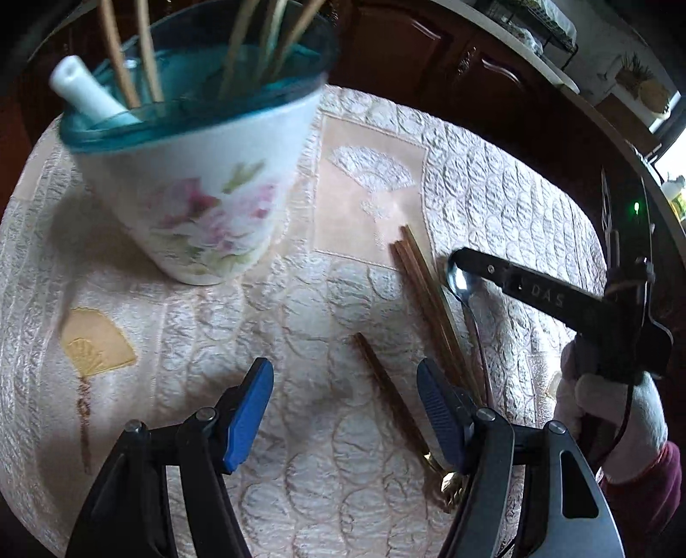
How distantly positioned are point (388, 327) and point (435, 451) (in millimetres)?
87

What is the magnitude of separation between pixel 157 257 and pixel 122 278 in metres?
0.05

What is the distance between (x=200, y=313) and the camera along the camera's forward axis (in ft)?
0.44

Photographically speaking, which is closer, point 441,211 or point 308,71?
point 308,71

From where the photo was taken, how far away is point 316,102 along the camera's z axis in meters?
0.08

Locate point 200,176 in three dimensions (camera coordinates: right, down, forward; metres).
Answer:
(-0.043, -0.035, 0.065)

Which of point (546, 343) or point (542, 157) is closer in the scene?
point (546, 343)

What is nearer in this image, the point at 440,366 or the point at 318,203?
the point at 440,366

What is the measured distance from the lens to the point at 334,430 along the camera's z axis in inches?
5.05

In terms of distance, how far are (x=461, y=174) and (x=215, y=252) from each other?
9.00 inches

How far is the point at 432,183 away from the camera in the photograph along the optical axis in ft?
0.71

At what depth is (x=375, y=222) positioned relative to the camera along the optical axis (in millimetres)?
192

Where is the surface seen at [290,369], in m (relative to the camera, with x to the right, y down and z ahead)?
(-0.028, 0.040, 0.136)

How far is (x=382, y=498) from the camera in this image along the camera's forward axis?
0.383 feet

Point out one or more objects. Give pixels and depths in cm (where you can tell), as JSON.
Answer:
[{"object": "quilted cloth", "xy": [300, 301], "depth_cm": 15.3}, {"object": "floral holder cup", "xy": [197, 180], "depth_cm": 6.6}, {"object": "spoon", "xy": [461, 281], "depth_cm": 19.4}, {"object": "white handle", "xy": [86, 92]}, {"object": "brown-handled fork", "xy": [395, 408], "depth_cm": 14.2}]

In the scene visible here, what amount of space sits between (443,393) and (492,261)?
4.49 inches

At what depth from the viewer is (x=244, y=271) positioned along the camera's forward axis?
151 millimetres

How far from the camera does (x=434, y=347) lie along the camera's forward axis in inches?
6.53
